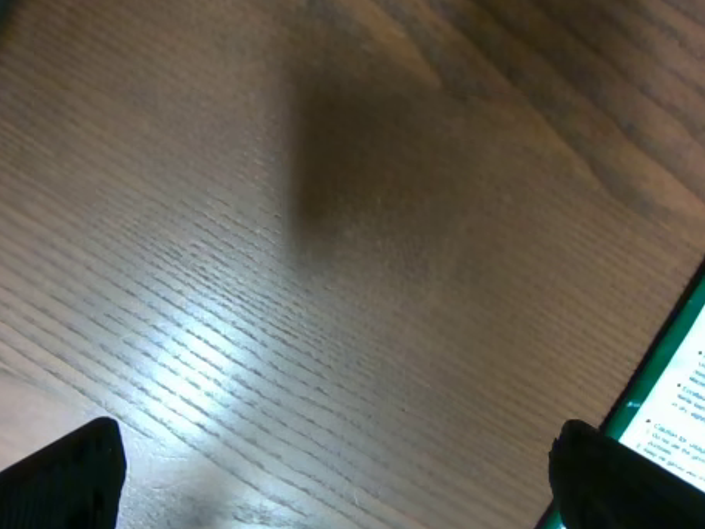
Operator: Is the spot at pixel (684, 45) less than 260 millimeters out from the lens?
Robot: yes
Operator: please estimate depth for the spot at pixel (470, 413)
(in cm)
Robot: Maybe 21.3 centimeters.
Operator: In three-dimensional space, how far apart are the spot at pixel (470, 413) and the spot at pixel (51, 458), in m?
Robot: Somewhere around 0.173 meters.
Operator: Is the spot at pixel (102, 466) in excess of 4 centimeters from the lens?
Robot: yes
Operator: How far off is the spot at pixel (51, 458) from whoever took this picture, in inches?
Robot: I'd estimate 2.9 inches.
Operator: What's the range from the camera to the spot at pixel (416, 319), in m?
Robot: I'd say 0.206 meters.
